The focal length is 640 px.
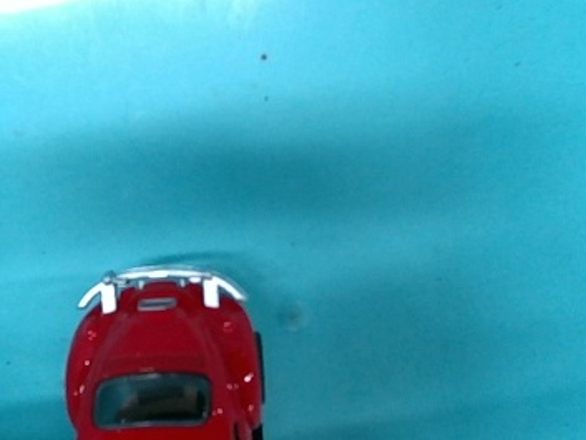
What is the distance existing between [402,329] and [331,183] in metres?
0.048

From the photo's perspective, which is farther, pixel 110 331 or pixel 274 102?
pixel 274 102

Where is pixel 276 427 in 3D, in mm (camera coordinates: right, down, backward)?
(-5, 62, -188)

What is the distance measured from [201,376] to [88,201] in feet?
0.211

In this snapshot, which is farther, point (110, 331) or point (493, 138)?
point (493, 138)

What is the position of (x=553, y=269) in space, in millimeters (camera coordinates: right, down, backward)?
(73, 14, -190)

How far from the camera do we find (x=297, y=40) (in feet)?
0.542

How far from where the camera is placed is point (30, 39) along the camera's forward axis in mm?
155

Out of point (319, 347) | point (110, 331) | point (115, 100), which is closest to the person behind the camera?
point (110, 331)

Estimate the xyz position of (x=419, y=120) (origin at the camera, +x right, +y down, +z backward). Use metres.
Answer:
(0.032, -0.026, -0.175)

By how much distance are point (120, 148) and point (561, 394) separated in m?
0.148

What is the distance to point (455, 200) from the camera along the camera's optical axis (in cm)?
18.1

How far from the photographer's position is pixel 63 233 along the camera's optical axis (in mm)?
166

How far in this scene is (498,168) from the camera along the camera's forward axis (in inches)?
7.13

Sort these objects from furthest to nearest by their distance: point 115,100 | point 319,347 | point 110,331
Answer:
1. point 319,347
2. point 115,100
3. point 110,331

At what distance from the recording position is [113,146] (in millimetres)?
164

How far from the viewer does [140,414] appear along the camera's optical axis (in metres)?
0.122

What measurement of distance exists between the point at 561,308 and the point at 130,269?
0.124 m

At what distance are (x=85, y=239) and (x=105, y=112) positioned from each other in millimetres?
34

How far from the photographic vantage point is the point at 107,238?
0.168 metres

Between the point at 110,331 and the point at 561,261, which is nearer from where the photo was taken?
the point at 110,331

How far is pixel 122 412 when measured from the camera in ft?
0.399

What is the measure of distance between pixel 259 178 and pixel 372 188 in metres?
0.031
